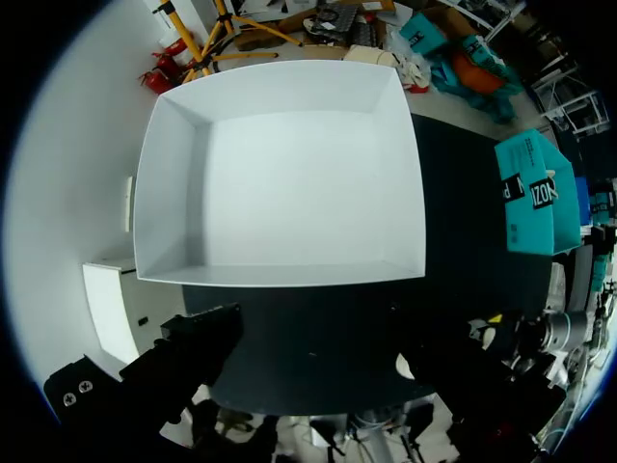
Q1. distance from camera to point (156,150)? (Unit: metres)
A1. 0.232 m

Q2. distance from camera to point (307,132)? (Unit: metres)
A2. 0.339 m

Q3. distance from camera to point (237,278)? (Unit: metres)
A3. 0.240 m

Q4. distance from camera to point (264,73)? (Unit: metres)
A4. 0.218 m

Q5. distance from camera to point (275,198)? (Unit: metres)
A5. 0.341 m

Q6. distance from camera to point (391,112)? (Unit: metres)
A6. 0.248 m

